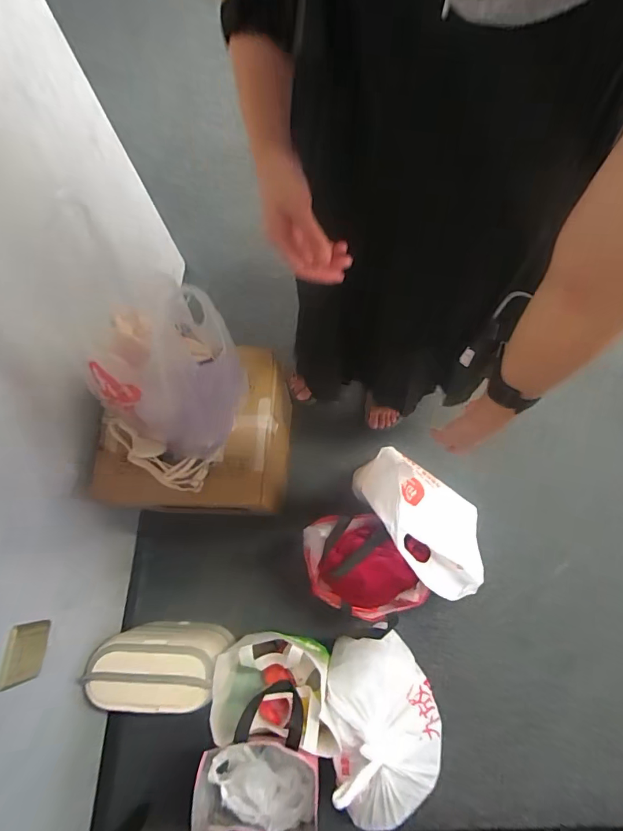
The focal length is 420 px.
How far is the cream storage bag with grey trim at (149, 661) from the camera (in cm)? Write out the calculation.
Opposite edges: (85, 696), (233, 636)
True span ≈ 32.3 cm
Span in the image = √((233 - 85)² + (696 - 636)²) = 160 px
Distance = focal length · true span / span in the image = 420 · 32.3 / 160 = 84.8 cm
